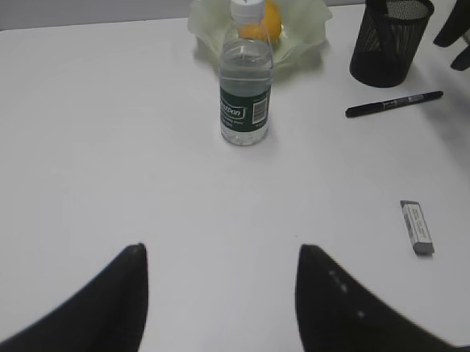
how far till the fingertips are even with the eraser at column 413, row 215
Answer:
About 0.257 meters
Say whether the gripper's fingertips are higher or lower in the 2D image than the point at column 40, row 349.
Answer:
Higher
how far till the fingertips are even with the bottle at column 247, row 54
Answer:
About 0.313 meters
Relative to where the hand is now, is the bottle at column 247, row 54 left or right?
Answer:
Right
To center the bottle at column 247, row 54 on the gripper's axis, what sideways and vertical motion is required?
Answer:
Right by 0.030 meters and up by 0.039 meters
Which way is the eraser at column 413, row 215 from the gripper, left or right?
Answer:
Right
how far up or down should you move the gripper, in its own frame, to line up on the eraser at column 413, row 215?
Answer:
Down by 0.111 meters
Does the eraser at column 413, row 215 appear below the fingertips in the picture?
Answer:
No
